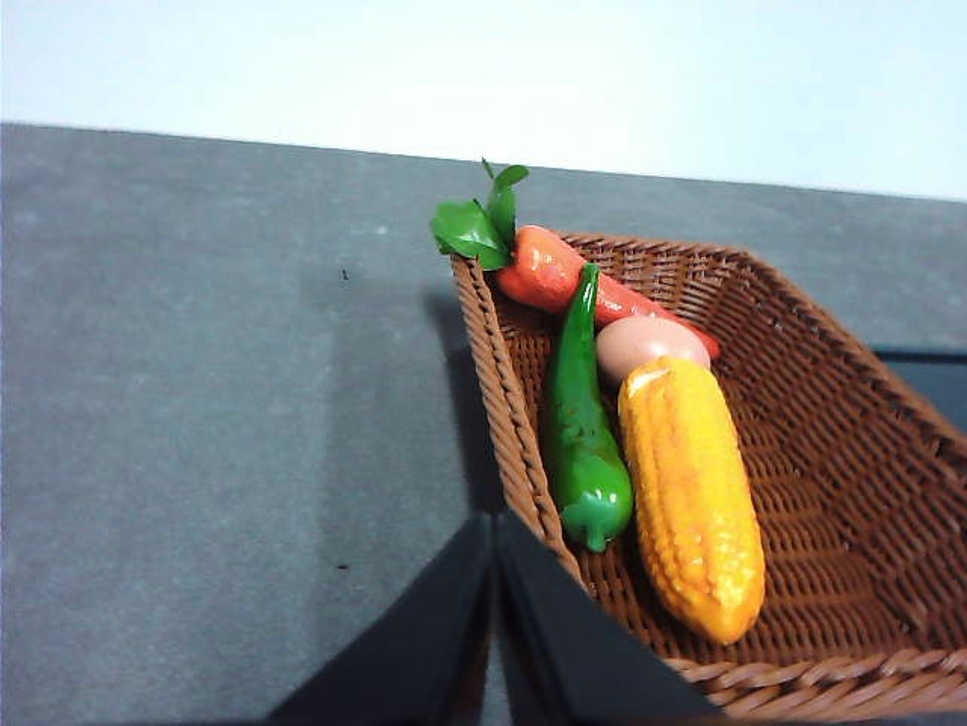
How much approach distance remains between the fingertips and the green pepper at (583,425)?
161 millimetres
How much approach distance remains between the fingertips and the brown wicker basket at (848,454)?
180 millimetres
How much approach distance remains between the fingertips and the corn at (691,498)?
108 millimetres
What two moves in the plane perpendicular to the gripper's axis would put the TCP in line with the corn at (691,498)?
69 millimetres to the right; 60 millimetres down
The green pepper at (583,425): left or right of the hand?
right
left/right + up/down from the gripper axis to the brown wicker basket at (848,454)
163 millimetres to the right; 80 millimetres down
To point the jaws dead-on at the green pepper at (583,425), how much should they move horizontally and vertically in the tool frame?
37 millimetres to the right; 57 millimetres down
